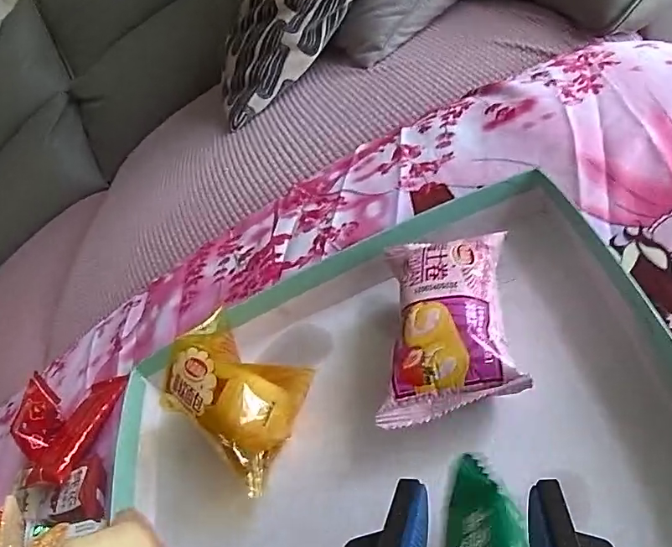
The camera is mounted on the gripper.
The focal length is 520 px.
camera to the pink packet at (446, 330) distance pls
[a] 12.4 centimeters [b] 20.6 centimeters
[b] 20.6 centimeters
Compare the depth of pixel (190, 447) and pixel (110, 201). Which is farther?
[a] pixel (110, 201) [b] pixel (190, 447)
[a] pixel (110, 201)
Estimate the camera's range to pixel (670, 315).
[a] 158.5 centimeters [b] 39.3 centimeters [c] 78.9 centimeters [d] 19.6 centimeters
[d] 19.6 centimeters
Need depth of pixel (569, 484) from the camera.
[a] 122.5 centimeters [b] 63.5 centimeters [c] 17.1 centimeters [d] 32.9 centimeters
[c] 17.1 centimeters
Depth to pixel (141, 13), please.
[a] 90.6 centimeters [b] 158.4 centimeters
[a] 90.6 centimeters
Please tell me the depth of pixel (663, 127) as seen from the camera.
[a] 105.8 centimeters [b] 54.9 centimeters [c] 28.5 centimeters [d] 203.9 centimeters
[c] 28.5 centimeters
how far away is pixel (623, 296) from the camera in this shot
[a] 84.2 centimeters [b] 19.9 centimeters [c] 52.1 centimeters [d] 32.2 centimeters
[b] 19.9 centimeters
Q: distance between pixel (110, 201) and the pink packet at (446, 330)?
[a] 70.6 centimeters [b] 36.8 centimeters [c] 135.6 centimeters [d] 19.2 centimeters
[a] 70.6 centimeters
